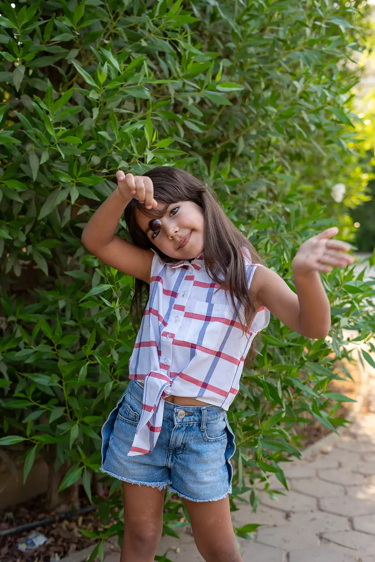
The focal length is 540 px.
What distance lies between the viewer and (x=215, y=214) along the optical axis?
1.67 meters

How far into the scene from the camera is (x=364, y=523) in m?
2.79

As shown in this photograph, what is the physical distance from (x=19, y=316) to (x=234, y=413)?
0.96 meters

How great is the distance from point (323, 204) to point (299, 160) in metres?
1.43

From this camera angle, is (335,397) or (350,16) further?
(350,16)

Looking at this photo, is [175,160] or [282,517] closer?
[175,160]

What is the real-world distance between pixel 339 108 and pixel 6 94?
5.46 ft

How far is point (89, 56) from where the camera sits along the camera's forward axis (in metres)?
2.37

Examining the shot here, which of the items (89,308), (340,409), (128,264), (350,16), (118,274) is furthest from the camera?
(340,409)

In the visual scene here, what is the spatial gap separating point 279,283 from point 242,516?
5.91ft

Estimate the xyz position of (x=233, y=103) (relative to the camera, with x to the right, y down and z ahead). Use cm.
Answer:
(25, -95, 292)

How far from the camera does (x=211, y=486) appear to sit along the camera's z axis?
1.57m

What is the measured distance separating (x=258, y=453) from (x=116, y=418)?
75 centimetres

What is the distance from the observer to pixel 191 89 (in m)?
2.34

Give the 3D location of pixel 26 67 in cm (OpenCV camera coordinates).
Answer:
(-63, -84, 214)

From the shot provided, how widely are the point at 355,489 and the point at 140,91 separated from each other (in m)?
2.53

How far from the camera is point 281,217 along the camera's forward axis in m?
2.91

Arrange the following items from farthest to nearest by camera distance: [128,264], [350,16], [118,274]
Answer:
1. [350,16]
2. [118,274]
3. [128,264]

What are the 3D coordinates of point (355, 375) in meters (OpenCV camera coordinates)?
(1.72, 0.97, 5.57)

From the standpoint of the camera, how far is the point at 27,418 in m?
2.18

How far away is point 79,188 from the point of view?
1.98 meters

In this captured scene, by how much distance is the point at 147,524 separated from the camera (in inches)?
64.8
